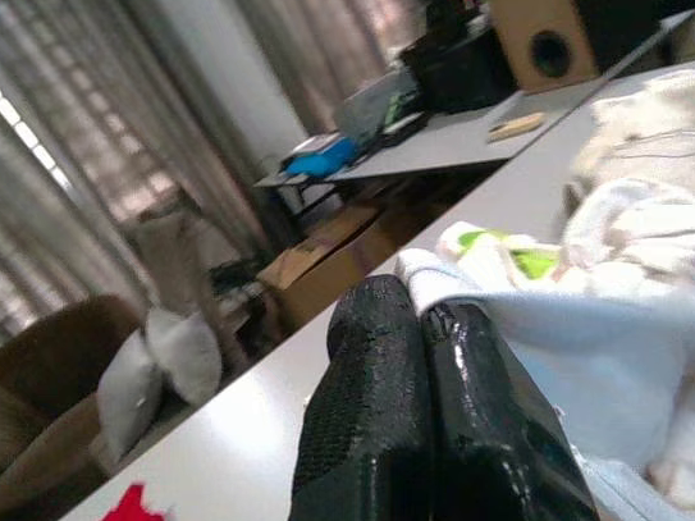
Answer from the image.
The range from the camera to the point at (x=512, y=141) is 102.1 cm.
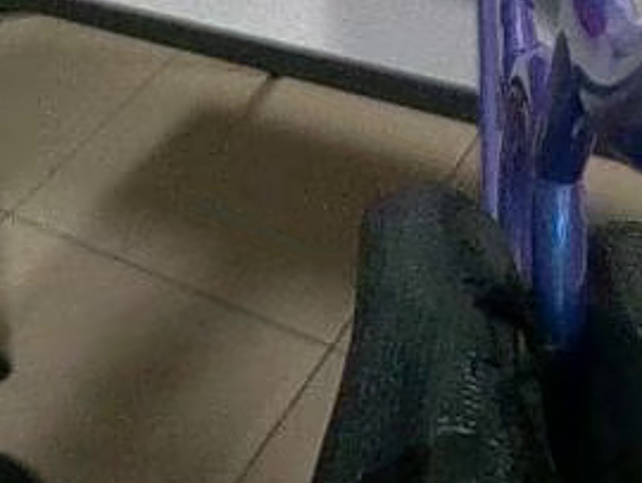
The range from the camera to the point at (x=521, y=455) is 6.2 cm.
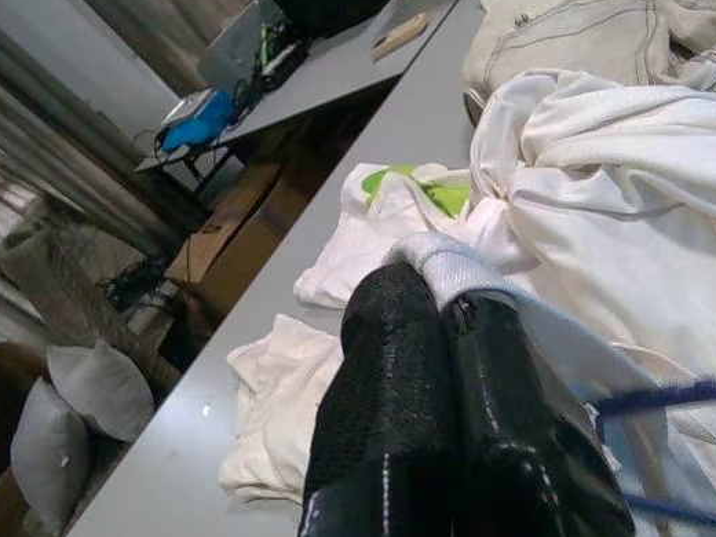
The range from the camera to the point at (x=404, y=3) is 114.8 cm.
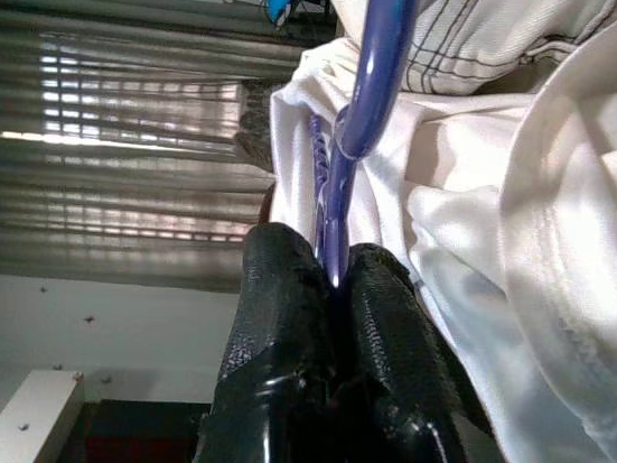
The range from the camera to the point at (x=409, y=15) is 5.8 cm.
